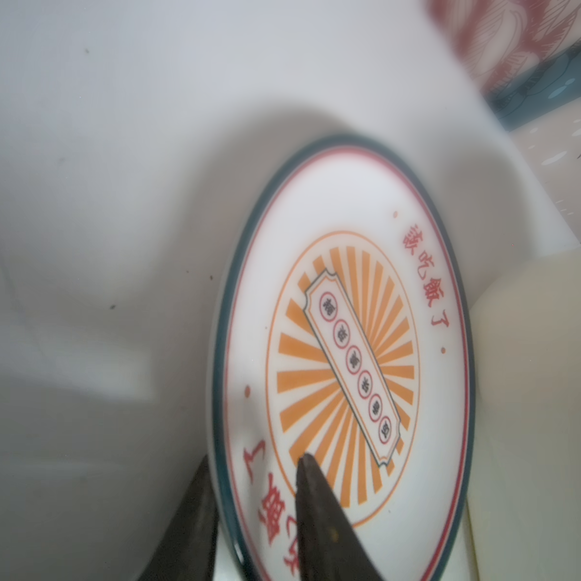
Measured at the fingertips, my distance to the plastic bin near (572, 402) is 16 centimetres.
